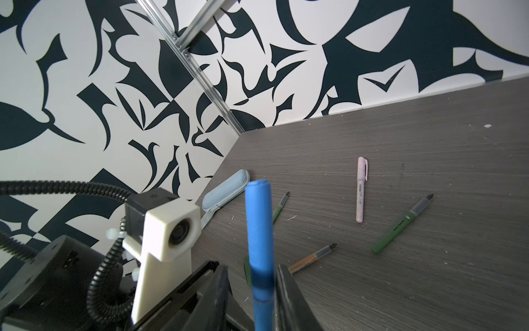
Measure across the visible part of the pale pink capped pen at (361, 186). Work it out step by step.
Real span ≈ 13.4 cm
Opposite edges: (360, 223), (362, 156)
Span in pixels = √((362 − 360)² + (223 − 156)²) = 67 px
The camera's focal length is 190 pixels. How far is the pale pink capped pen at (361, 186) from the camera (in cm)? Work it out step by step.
Distance = focal length × real span / span in pixels = 190 × 13.4 / 67 = 38.0 cm
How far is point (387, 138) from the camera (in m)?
0.40
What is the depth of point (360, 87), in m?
0.50
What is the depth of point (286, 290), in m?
0.07
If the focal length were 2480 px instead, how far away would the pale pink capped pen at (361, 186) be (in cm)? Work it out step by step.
Distance = focal length × real span / span in pixels = 2480 × 13.4 / 67 = 496.0 cm
